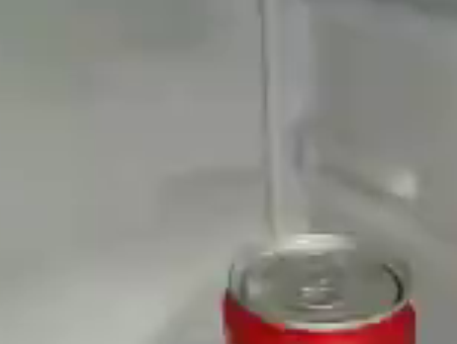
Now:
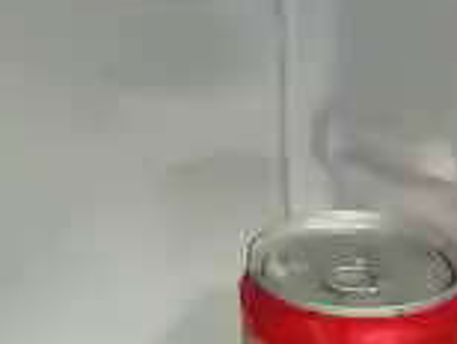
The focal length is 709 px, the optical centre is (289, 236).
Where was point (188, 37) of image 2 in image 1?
[179, 66]
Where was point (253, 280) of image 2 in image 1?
[233, 298]
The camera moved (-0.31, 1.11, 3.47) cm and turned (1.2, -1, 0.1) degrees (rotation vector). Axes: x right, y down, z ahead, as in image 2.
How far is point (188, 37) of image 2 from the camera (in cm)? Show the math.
Same point in image 1: (179, 66)
Lens distortion: small
Without the rotation = (179, 66) rotated by (-1.2, 1, -0.1) degrees = (192, 82)
Parallax in y = 82 - 37 = 45 px
Pixels from centre = 82 - 236 = -154 px
Depth = (focal length * move down - pixels from centre * move ahead) / parallax = (709 * 1.11 - (-154) * 3.47) / 45 = (786.99 - (-534.38)) / 45 = 1321.37 / 45 = 29.4 cm
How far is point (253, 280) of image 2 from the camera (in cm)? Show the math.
Same point in image 1: (233, 298)
Lens distortion: small
Without the rotation = (233, 298) rotated by (-1.2, 1, -0.1) degrees = (245, 313)
Parallax in y = 313 - 280 = 33 px
Pixels from centre = 313 - 236 = 77 px
Depth = (focal length * move down - pixels from centre * move ahead) / parallax = (709 * 1.11 - 77 * 3.47) / 33 = (786.99 - 267.19) / 33 = 519.8 / 33 = 15.8 cm
